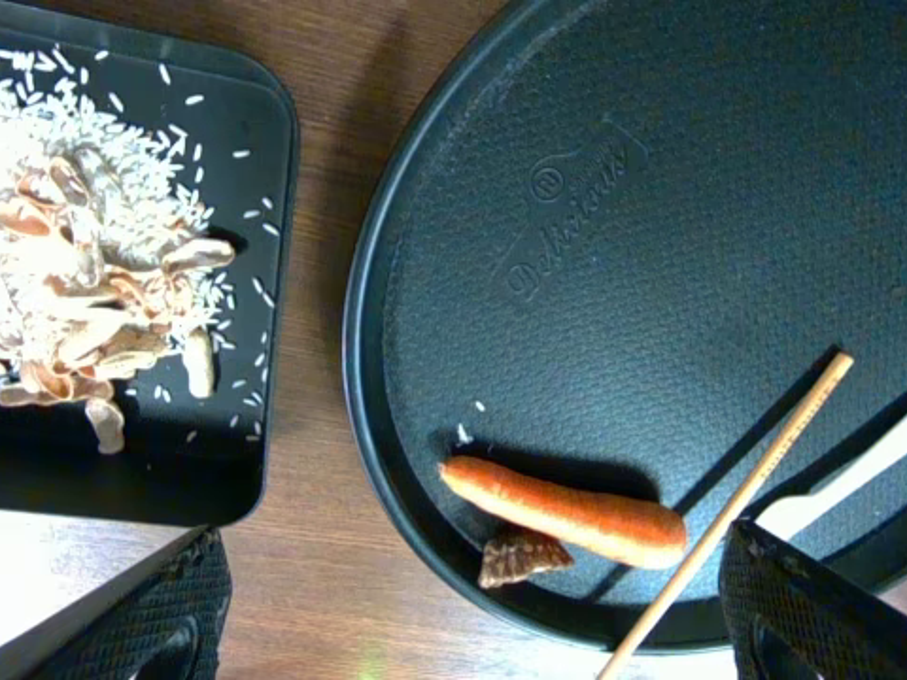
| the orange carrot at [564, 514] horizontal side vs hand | Right. |
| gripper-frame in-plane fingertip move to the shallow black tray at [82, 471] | Left by 17 cm / down by 9 cm. |
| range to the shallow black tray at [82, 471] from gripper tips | 24 cm. |
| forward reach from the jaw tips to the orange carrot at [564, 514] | 16 cm. |
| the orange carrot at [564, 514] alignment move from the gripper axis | Right by 4 cm / down by 13 cm. |
